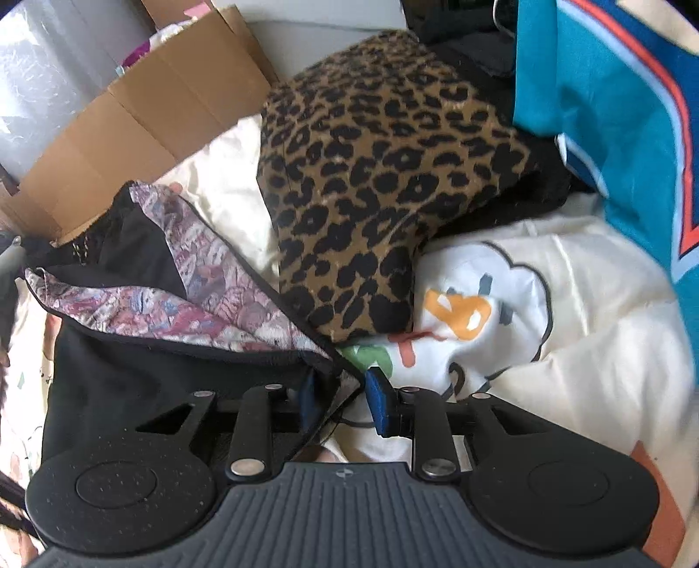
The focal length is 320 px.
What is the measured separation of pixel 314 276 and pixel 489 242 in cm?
12.3

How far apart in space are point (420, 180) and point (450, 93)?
0.341 feet

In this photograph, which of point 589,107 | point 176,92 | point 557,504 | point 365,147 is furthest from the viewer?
point 176,92

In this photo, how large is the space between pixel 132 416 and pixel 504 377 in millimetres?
286

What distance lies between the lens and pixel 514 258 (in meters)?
0.192

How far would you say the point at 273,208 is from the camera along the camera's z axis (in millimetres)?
249

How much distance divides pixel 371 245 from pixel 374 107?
0.396 ft

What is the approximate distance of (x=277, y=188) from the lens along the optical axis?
0.794 ft

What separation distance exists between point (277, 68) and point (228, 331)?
1.243 feet

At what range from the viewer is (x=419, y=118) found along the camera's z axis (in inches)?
8.81

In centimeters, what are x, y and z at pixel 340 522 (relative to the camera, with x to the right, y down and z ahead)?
(-0.1, 3.8, 4.6)

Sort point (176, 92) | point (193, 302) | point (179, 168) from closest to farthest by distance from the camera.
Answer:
1. point (193, 302)
2. point (176, 92)
3. point (179, 168)

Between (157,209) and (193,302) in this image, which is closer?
(193,302)

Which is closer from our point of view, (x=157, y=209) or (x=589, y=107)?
(x=589, y=107)

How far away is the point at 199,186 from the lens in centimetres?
39.5

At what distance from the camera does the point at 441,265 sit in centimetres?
20.8

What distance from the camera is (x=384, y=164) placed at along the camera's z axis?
0.212 meters

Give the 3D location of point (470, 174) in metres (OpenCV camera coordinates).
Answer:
(0.080, -0.078, 0.189)

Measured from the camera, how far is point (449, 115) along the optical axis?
0.219 m

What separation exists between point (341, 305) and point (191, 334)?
0.118 metres

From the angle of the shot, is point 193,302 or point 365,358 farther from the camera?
point 193,302

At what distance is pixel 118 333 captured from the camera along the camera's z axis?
241 mm

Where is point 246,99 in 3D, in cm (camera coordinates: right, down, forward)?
(-14.8, -29.0, 39.8)
